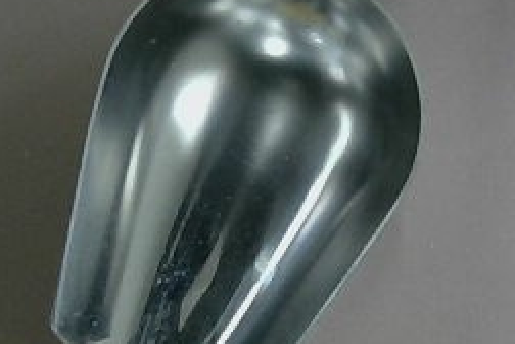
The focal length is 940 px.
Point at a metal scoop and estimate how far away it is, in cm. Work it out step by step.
Location: (233, 209)
Edge pixels: (126, 27), (417, 94)
Size in the image = sqrt((417 - 126)^2 + (94 - 27)^2) = 299 px
Actual size: about 9.0 cm
Distance from the camera = focal length * actual size / size in the image = 940 * 9.0 / 299 = 28.3 cm
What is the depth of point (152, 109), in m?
0.289
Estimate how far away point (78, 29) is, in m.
0.318
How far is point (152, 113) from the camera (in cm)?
28.9
